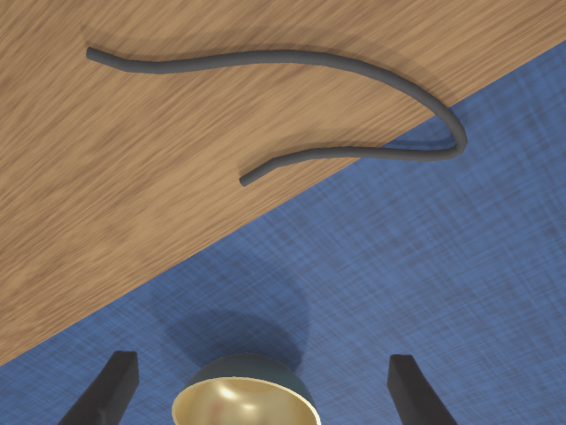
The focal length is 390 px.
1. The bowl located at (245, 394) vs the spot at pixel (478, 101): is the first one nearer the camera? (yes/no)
no
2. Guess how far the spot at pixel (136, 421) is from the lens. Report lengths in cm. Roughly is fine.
Around 45 cm.
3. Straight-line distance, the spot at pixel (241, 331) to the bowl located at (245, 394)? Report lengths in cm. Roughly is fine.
About 9 cm apart.
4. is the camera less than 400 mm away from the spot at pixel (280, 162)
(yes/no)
yes
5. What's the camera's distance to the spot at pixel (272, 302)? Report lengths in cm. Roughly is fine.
33 cm, roughly.
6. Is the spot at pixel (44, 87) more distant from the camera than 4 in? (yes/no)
yes
